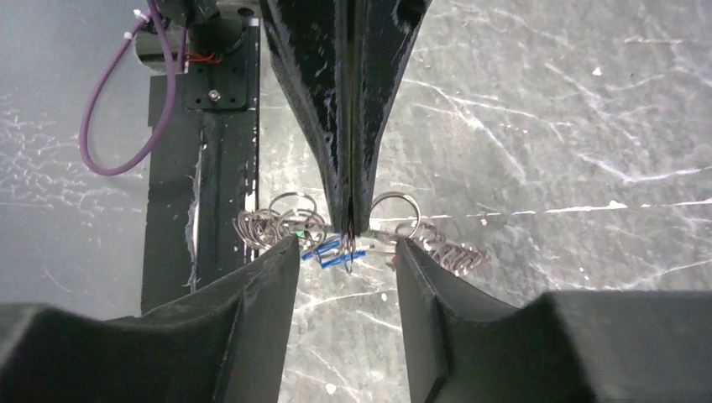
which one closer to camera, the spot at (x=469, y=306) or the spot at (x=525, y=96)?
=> the spot at (x=469, y=306)
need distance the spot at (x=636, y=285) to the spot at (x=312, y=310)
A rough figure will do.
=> 36 cm
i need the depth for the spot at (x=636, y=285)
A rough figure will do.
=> 41 cm
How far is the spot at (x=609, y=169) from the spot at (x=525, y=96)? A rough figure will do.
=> 13 cm
